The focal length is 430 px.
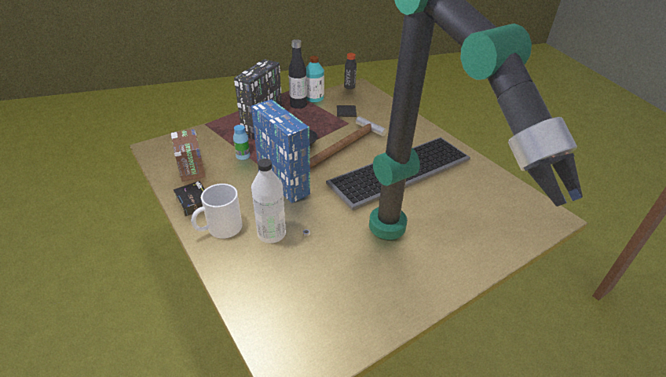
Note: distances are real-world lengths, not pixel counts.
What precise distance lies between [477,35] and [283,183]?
638 millimetres

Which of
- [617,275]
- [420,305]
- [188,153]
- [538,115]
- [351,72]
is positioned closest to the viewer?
[538,115]

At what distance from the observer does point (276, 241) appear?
103.6 cm

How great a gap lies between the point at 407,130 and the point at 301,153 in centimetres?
30.4

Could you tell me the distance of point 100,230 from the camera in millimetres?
2224

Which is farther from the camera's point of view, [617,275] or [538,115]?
[617,275]

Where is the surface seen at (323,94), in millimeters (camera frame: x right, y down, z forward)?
(-36, -341, 1569)

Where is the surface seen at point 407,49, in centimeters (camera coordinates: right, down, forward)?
(13.1, -24.7, 76.3)

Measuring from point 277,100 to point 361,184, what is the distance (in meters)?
0.435

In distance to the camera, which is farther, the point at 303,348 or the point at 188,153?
the point at 188,153

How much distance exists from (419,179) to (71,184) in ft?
7.128

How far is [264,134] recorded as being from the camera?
1.113 metres

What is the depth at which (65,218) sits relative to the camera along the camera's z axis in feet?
7.495

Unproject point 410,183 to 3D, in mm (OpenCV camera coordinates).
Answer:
(216, -14, 1203)

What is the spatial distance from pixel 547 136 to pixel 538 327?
1.530 metres

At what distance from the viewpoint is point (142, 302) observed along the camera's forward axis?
6.221 feet

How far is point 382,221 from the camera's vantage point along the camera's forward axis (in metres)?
1.044

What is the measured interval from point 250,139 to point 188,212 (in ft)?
1.203

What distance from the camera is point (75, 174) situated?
2569 mm

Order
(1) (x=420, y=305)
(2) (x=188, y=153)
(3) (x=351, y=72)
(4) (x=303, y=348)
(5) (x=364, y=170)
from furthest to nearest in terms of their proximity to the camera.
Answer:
(3) (x=351, y=72) > (5) (x=364, y=170) > (2) (x=188, y=153) > (1) (x=420, y=305) > (4) (x=303, y=348)

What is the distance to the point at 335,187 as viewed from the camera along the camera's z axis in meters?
1.178

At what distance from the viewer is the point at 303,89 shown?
1.483m
